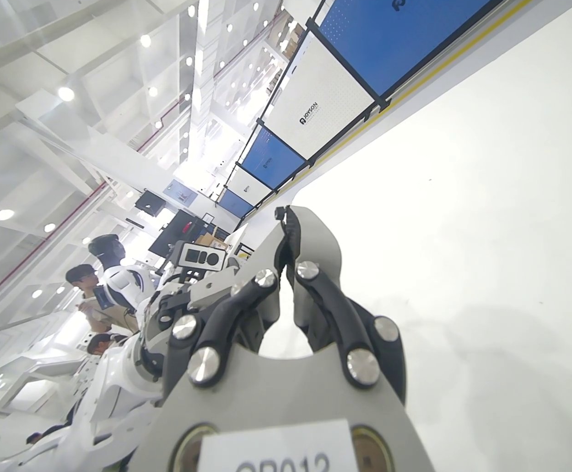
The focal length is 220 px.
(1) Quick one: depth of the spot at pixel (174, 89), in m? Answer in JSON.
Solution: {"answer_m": 6.058}
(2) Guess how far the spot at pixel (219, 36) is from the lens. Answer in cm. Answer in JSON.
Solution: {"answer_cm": 562.4}
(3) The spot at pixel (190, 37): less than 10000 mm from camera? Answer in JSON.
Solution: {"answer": true}
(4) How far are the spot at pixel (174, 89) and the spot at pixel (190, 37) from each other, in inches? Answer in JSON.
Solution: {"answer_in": 56.1}
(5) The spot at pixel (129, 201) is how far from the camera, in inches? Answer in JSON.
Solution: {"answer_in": 256.9}
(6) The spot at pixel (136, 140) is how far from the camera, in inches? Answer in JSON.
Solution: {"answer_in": 248.2}
